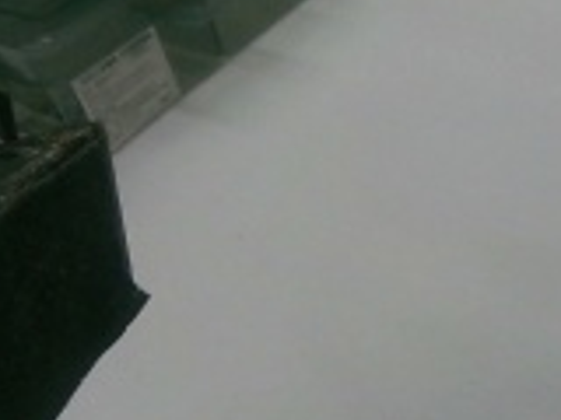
Question: Tell me the distance between the surface at <254, 162> and the surface at <205, 348>. Tell me briefly.
Answer: About 71 mm, straight-line.

Question: camera to the surface at <159, 75> distance pls
Tell me briefly.
Answer: I'd estimate 275 mm.

Question: Let me know the depth of the surface at <205, 348>. Tell me briefly.
Answer: 199 mm or so.

Question: Can you tell if the surface at <327, 29> is more than 700 mm away from the camera?
Answer: no

Question: What distance is the surface at <285, 365> from the camera at? Tell me briefly.
Answer: Close to 188 mm.

